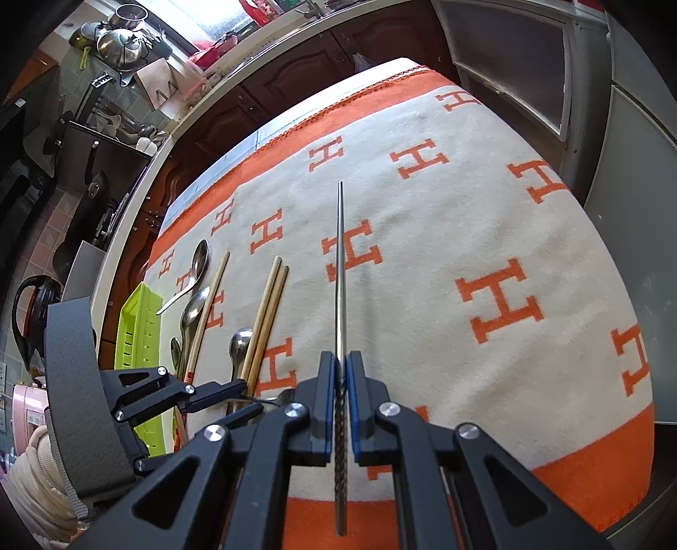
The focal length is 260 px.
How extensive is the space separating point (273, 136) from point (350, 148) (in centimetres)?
20.9

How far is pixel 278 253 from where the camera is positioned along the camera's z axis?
24.7cm

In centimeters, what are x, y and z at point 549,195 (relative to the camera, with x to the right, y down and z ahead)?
(15.7, -7.2, 13.6)

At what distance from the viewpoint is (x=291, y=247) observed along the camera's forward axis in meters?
0.24

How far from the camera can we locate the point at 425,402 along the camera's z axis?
138 mm

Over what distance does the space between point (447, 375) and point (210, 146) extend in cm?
112.0

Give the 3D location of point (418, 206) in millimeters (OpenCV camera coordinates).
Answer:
(62, -67, 189)

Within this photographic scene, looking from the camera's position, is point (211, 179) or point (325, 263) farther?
point (211, 179)

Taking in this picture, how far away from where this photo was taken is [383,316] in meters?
0.17

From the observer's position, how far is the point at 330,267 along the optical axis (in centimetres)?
20.9

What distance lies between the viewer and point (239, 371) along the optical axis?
216 millimetres

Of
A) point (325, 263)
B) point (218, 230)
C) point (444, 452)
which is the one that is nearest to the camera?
point (444, 452)

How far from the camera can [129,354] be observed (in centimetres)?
33.9

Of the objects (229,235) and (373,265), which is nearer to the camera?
(373,265)

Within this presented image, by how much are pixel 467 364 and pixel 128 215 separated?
82.0 cm

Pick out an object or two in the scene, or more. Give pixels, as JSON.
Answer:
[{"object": "metal chopstick", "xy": [339, 271]}]

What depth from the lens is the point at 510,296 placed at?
13.4cm

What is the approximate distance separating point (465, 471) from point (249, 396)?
18.7 centimetres
